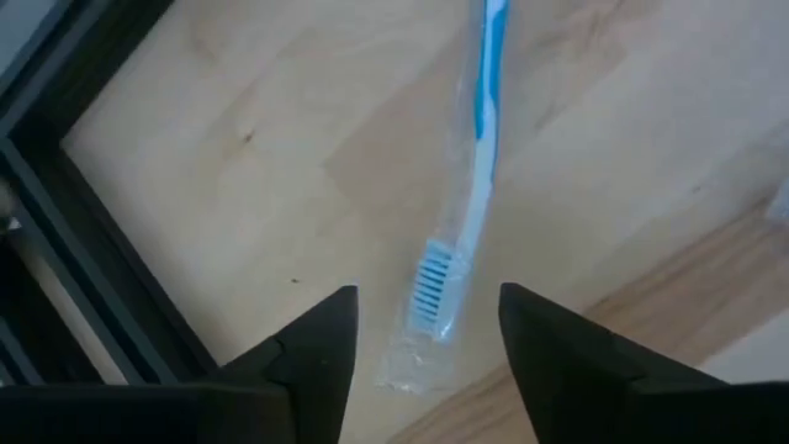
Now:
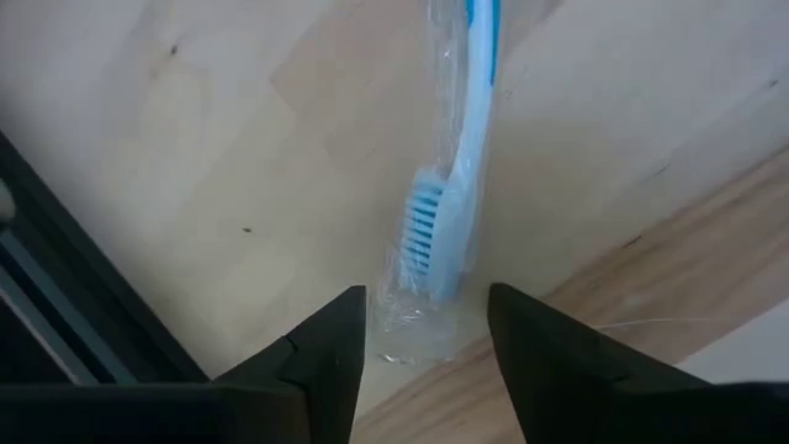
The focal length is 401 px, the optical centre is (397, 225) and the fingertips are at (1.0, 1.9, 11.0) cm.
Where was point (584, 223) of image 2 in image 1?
[564, 287]
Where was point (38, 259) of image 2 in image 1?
[118, 295]
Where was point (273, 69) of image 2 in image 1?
[326, 156]
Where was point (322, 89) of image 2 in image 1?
[363, 173]
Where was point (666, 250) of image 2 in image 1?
[627, 310]
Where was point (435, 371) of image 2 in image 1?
[446, 404]
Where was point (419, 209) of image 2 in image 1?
[430, 269]
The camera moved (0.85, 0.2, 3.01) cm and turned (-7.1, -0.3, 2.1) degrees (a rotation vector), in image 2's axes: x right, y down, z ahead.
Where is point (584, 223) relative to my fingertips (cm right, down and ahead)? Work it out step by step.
Match in image 1: (564, 287)
Lens distortion: small
Without the rotation = (564, 287) rotated by (7.1, 0.3, -2.1) degrees = (566, 231)
Shift in x = 566 - 584 = -18 px
Pixels from centre = 566 - 397 = 169 px
Depth = (focal length * move right - pixels from centre * move ahead) / shift = (401 * 0.85 - 169 * 3.01) / (-18) = (340.85 - 508.69) / (-18) = -167.84 / (-18) = 9.3 cm
Right of the camera = (x - centre x) * depth / focal length = (584 - 397) * 9.3 / 401 = 4.3 cm
Down from the camera = (y - centre y) * depth / focal length = (223 - 225) * 9.3 / 401 = 0.0 cm
Offset = (right, down, depth) - fingertips = (4.3, 0.0, 9.3) - (1.0, 1.9, 11.0) = (3.3, -1.9, -1.7) cm
Would the fingertips close on that exact spot? no
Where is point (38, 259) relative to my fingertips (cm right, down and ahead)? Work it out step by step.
Match in image 1: (118, 295)
Lens distortion: small
Without the rotation = (118, 295) rotated by (7.1, 0.3, -2.1) degrees = (127, 254)
Shift in x = 127 - 38 = 89 px
Pixels from centre = 127 - 397 = -270 px
Depth = (focal length * move right - pixels from centre * move ahead) / shift = (401 * 0.85 - (-270) * 3.01) / 89 = (340.85 - (-812.7)) / 89 = 1153.55 / 89 = 13.0 cm
Right of the camera: about -11.8 cm
Down from the camera: about 1.1 cm
Offset = (right, down, depth) - fingertips = (-11.8, 1.1, 13.0) - (1.0, 1.9, 11.0) = (-12.8, -0.8, 2.0) cm
Would the fingertips close on that exact spot? no
